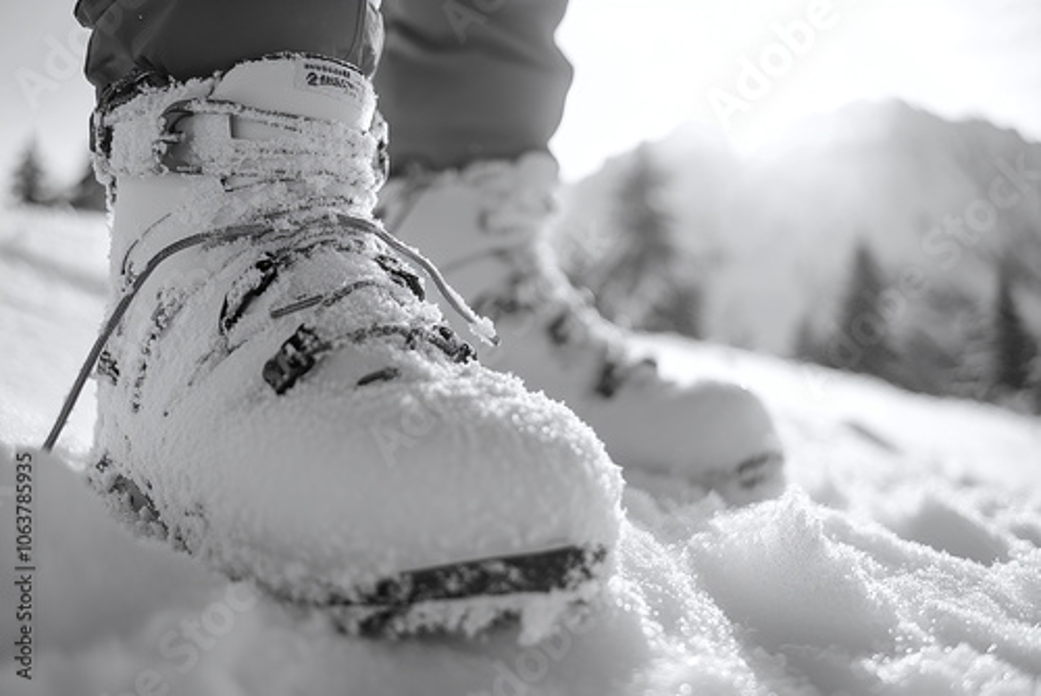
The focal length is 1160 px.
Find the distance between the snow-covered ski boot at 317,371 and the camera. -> 61.7cm
